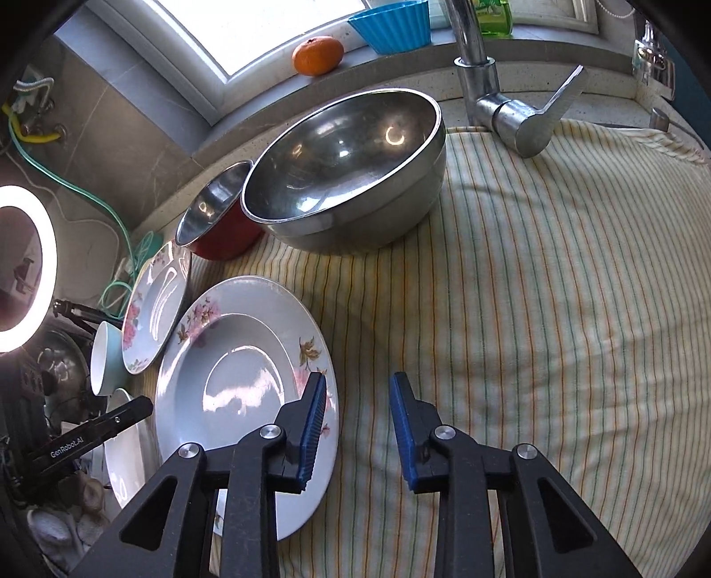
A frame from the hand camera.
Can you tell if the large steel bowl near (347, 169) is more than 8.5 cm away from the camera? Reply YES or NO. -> YES.
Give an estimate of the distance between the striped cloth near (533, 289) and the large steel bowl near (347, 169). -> 15.9 cm.
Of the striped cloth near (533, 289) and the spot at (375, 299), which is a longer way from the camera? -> The spot at (375, 299).
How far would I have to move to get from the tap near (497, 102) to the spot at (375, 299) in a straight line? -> 18.9 cm.
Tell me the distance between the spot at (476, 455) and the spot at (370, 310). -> 11.9 cm.
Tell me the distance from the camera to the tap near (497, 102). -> 15.2 cm.
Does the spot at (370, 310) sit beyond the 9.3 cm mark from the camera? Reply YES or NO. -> YES.
